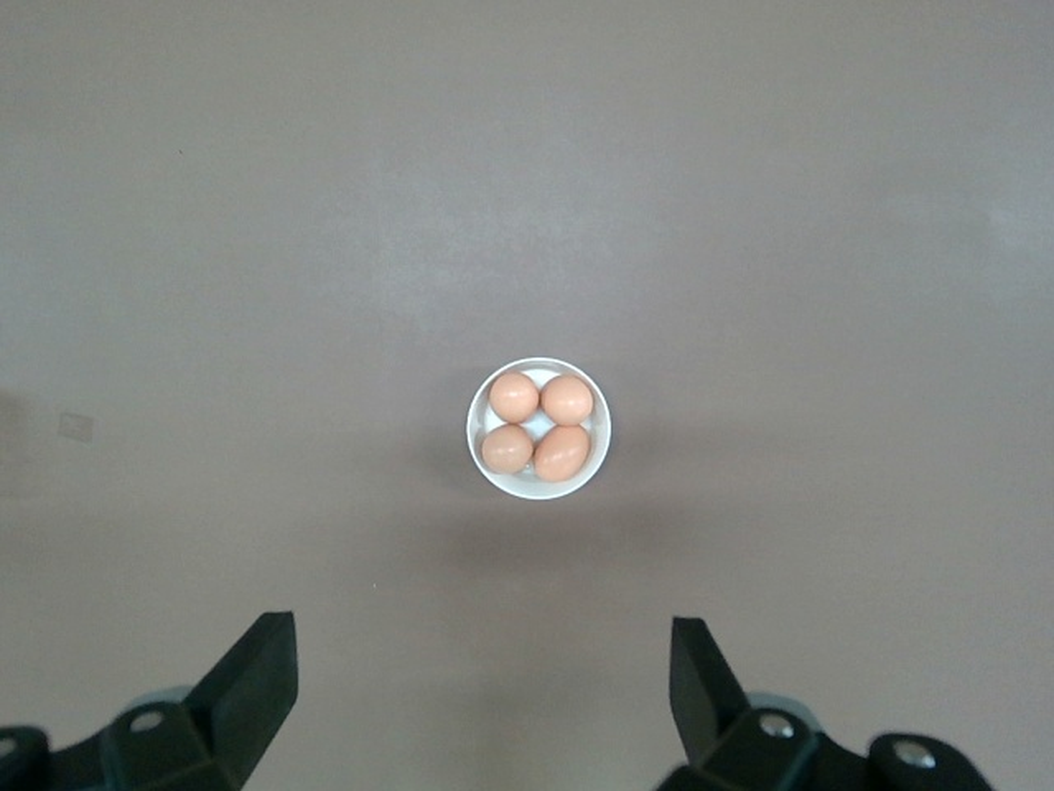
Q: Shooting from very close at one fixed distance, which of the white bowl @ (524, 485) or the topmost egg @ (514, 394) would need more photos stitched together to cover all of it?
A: The white bowl.
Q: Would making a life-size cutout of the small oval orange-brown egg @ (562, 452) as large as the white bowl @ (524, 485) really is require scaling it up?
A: Yes.
